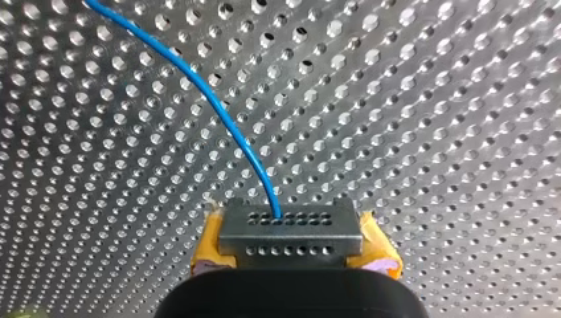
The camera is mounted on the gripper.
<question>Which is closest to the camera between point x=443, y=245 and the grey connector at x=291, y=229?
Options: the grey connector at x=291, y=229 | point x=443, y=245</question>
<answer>the grey connector at x=291, y=229</answer>
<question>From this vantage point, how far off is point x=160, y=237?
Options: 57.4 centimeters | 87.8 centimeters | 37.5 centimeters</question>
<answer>37.5 centimeters</answer>
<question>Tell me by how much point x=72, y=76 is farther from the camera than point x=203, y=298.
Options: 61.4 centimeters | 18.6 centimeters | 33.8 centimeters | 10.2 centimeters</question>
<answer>18.6 centimeters</answer>
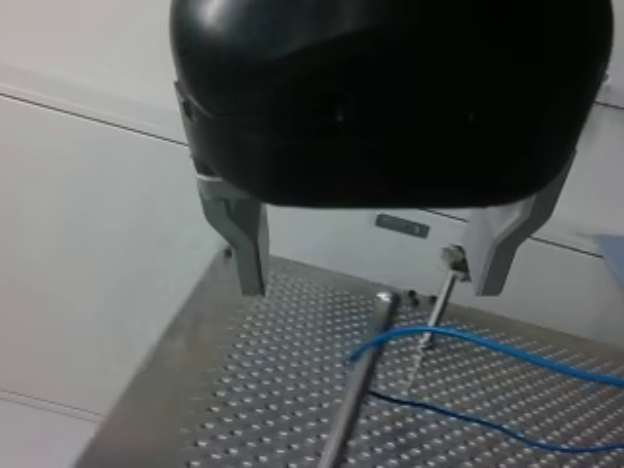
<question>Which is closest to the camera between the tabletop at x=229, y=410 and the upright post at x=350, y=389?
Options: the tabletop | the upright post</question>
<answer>the upright post</answer>
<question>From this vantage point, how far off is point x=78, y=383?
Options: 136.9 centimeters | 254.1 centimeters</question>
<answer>136.9 centimeters</answer>
